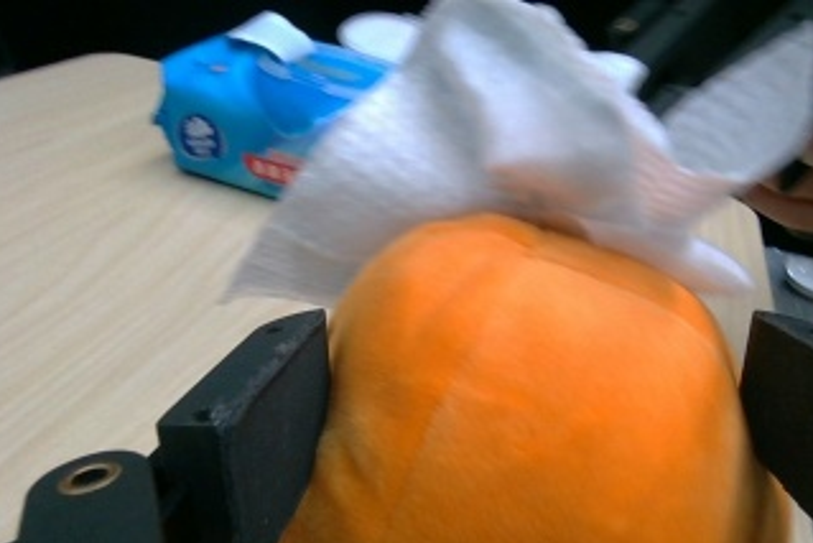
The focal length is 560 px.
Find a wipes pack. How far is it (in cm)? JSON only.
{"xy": [263, 82], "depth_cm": 31.9}
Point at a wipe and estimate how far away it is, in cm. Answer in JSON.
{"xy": [495, 128], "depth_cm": 10.5}
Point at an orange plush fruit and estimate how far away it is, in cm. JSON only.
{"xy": [541, 480], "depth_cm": 7.6}
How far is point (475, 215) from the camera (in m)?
0.12
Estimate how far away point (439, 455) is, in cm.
7.7
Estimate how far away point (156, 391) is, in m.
0.23
